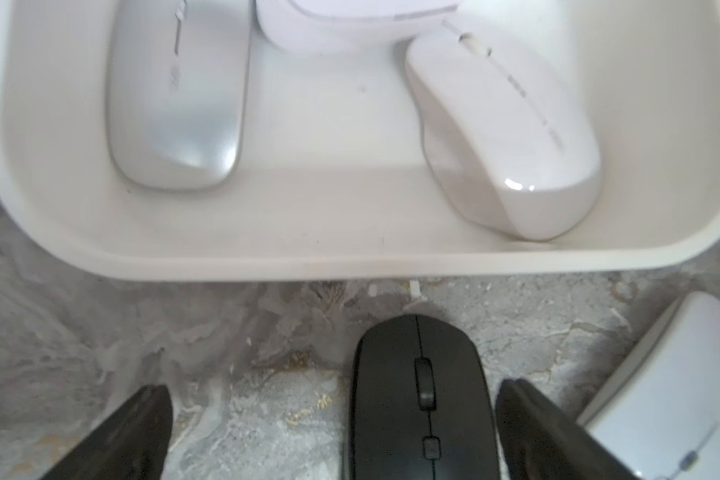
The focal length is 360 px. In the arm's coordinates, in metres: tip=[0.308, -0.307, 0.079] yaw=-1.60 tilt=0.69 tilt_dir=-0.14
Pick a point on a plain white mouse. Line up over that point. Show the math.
Plain white mouse: at (684, 414)
Where the gripper would land: (320, 345)
Offset right in the image ≈ 0.144 m
Offset up in the image ≈ -0.022 m
Image right, in the arm's axes = (cos(yaw), sin(yaw)) = (cos(-1.60), sin(-1.60)) = (-0.029, -1.000)
Image up, in the arm's axes = (-sin(yaw), cos(yaw)) = (1.000, -0.029)
Move = offset right × image right + offset up × image up = 0.144 × (-0.029, -1.000) + (-0.022) × (1.000, -0.029) = (-0.026, -0.143) m
New position = tip + move = (0.308, -0.307) + (-0.026, -0.143) = (0.282, -0.450) m
Distance to move = √((-0.026)² + (-0.143)²) = 0.145 m
Lined up before the move (within 0.02 m)? 0.145 ≥ 0.02, so no
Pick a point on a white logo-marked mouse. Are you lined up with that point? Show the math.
White logo-marked mouse: at (511, 146)
Where the gripper would land: (320, 345)
Offset right in the image ≈ 0.074 m
Offset up in the image ≈ 0.075 m
Image right, in the arm's axes = (cos(yaw), sin(yaw)) = (cos(-1.60), sin(-1.60)) = (-0.029, -1.000)
Image up, in the arm's axes = (-sin(yaw), cos(yaw)) = (1.000, -0.029)
Move = offset right × image right + offset up × image up = 0.074 × (-0.029, -1.000) + 0.075 × (1.000, -0.029) = (0.073, -0.076) m
New position = tip + move = (0.308, -0.307) + (0.073, -0.076) = (0.381, -0.383) m
Distance to move = √(0.073² + (-0.076)²) = 0.105 m
Lined up (within 0.02 m)? 0.105 ≥ 0.02, so no
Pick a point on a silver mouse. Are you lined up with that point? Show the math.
Silver mouse: at (179, 53)
Where the gripper would land: (320, 345)
Offset right in the image ≈ -0.060 m
Offset up in the image ≈ 0.111 m
Image right, in the arm's axes = (cos(yaw), sin(yaw)) = (cos(-1.60), sin(-1.60)) = (-0.029, -1.000)
Image up, in the arm's axes = (-sin(yaw), cos(yaw)) = (1.000, -0.029)
Move = offset right × image right + offset up × image up = -0.060 × (-0.029, -1.000) + 0.111 × (1.000, -0.029) = (0.113, 0.057) m
New position = tip + move = (0.308, -0.307) + (0.113, 0.057) = (0.421, -0.250) m
Distance to move = √(0.113² + 0.057²) = 0.127 m
Lined up (within 0.02 m)? 0.127 ≥ 0.02, so no
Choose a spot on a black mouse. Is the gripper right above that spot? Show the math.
Black mouse: at (420, 452)
Where the gripper would land: (320, 345)
Offset right in the image ≈ 0.035 m
Offset up in the image ≈ -0.029 m
Image right, in the arm's axes = (cos(yaw), sin(yaw)) = (cos(-1.60), sin(-1.60)) = (-0.029, -1.000)
Image up, in the arm's axes = (-sin(yaw), cos(yaw)) = (1.000, -0.029)
Move = offset right × image right + offset up × image up = 0.035 × (-0.029, -1.000) + (-0.029) × (1.000, -0.029) = (-0.030, -0.034) m
New position = tip + move = (0.308, -0.307) + (-0.030, -0.034) = (0.278, -0.341) m
Distance to move = √((-0.030)² + (-0.034)²) = 0.045 m
Lined up (within 0.02 m)? 0.045 ≥ 0.02, so no
